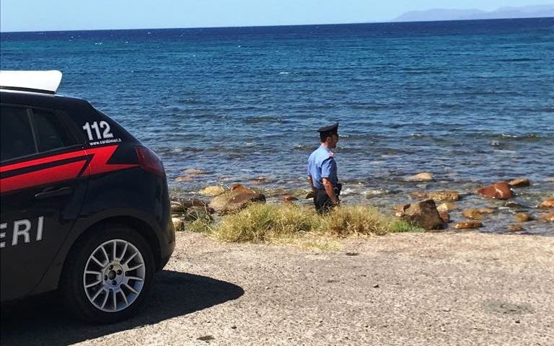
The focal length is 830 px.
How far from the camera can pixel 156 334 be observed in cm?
549

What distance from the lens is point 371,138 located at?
22719mm

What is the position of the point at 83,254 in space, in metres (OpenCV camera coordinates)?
(-1.27, 0.54, 5.43)

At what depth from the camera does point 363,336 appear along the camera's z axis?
548 cm

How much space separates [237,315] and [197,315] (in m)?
0.29

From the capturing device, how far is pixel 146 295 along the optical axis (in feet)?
19.3

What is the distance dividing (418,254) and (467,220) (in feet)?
17.2

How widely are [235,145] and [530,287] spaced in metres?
15.7

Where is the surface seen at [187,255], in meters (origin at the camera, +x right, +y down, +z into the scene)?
(-0.88, 0.81, 8.06)

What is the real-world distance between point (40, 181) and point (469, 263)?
164 inches

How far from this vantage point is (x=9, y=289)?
5.13 m

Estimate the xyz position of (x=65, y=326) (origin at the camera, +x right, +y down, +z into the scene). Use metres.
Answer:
(-1.44, 1.04, 5.61)

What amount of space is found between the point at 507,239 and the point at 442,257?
136cm

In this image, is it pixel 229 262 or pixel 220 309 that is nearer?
pixel 220 309

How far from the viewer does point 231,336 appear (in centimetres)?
546

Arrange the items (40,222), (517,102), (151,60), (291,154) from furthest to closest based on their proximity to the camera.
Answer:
(151,60) > (517,102) > (291,154) > (40,222)

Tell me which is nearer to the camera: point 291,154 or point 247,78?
point 291,154

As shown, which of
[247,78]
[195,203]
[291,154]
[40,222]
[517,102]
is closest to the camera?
[40,222]

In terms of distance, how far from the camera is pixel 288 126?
26062 millimetres

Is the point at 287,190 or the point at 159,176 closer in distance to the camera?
the point at 159,176

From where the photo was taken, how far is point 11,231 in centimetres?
505

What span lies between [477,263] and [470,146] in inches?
538

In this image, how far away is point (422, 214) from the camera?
1205 centimetres
